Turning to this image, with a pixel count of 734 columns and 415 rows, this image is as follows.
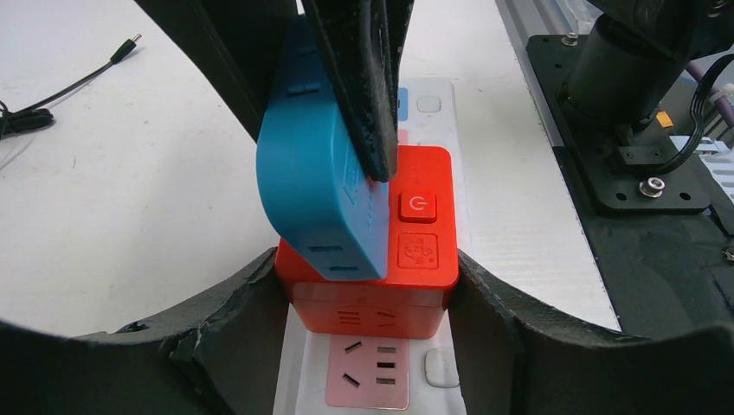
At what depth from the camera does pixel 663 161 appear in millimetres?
240

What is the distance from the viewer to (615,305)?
0.650ft

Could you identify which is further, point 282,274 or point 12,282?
point 12,282

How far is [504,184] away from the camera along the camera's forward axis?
0.811 feet

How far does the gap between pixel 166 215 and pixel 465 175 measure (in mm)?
195

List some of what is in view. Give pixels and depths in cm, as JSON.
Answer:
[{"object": "smooth white plastic power strip", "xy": [303, 380], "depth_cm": 14.9}, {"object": "glossy plastic red socket block", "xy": [415, 285], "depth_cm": 11.5}]

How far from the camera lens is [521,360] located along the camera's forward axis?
0.070 m

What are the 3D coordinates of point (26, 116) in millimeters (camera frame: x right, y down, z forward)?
(-266, -74, 285)

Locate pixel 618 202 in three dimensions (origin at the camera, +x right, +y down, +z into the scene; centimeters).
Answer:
(15.1, -0.6, 22.9)

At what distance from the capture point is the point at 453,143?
0.228 metres

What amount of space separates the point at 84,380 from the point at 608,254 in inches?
9.56

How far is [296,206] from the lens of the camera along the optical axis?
2.89 inches

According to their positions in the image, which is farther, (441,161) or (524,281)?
(524,281)

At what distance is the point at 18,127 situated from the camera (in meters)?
0.282

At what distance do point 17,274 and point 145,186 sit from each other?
0.274ft

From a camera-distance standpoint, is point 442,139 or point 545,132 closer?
point 442,139

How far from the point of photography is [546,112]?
11.45 inches

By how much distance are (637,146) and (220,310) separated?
277 millimetres
